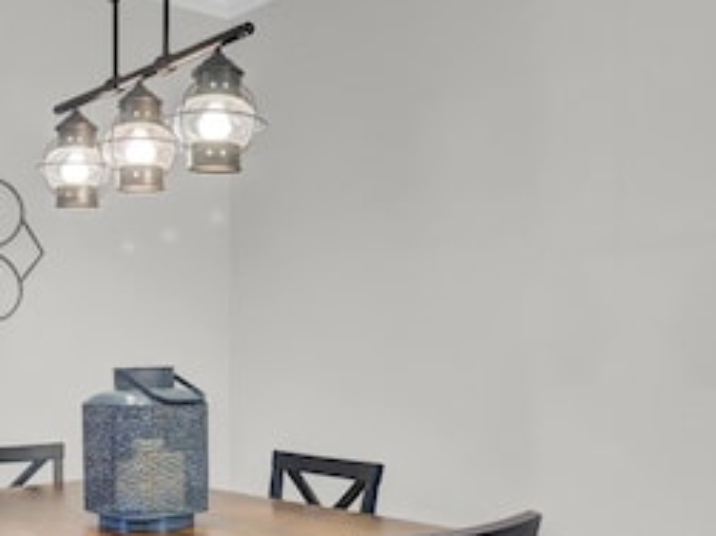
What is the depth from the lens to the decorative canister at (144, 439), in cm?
222.7
